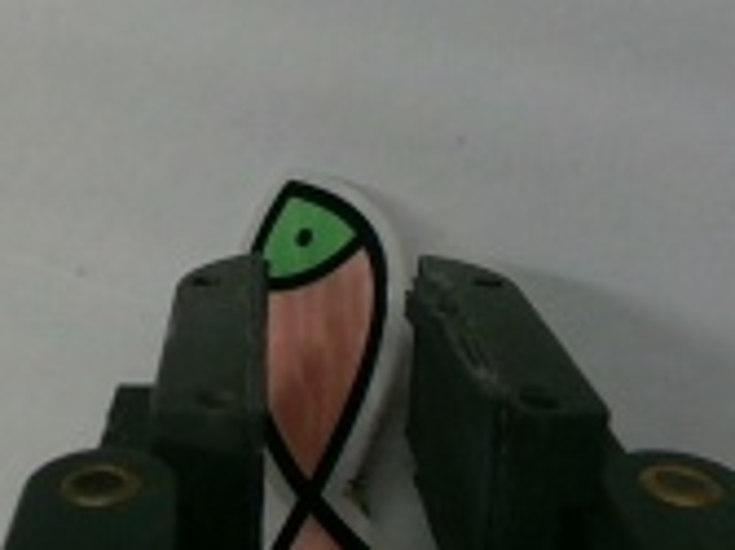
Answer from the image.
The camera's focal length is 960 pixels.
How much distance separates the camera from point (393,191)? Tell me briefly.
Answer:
In camera coordinates, point (393,191) has a depth of 0.127 m.
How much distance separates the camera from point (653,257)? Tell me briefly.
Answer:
In camera coordinates, point (653,257) has a depth of 0.121 m.
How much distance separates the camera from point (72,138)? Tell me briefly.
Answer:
In camera coordinates, point (72,138) has a depth of 0.137 m.
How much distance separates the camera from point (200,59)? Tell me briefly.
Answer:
In camera coordinates, point (200,59) has a depth of 0.137 m.
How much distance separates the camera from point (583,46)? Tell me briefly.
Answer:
In camera coordinates, point (583,46) has a depth of 0.129 m.
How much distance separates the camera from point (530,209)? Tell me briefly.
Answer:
In camera coordinates, point (530,209) has a depth of 0.124 m.
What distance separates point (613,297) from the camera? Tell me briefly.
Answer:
Point (613,297) sits 0.120 m from the camera.
